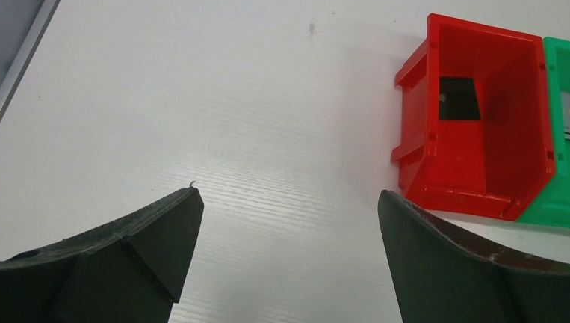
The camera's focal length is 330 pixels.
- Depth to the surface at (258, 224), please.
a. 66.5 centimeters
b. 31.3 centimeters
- b
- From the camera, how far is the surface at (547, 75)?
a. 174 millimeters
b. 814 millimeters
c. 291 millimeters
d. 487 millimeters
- c
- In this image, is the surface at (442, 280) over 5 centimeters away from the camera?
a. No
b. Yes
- b
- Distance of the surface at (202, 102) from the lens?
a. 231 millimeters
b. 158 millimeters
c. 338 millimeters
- c
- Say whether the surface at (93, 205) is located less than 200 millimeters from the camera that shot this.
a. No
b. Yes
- a
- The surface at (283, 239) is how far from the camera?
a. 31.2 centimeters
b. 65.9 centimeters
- a
